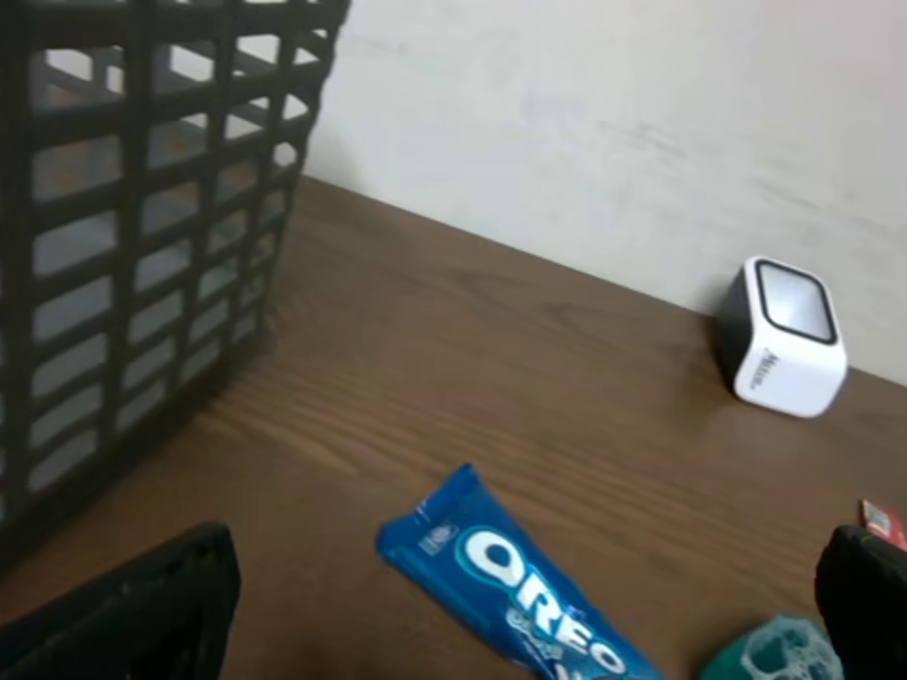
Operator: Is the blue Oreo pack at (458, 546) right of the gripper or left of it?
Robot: Left.
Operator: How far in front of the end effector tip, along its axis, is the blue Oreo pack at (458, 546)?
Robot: ~13.3 centimetres.
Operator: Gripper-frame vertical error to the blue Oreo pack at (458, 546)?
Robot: 12.9 centimetres down.
